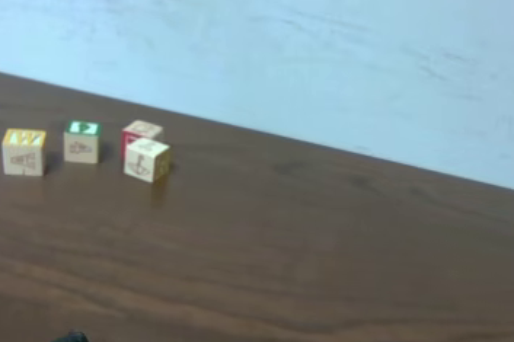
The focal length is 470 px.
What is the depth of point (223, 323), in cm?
32.5
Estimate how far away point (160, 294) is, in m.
0.334
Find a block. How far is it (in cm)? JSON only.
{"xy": [25, 140], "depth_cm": 40.3}
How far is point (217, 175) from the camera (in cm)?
49.4
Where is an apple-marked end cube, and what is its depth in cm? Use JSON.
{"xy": [147, 153], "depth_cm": 44.3}
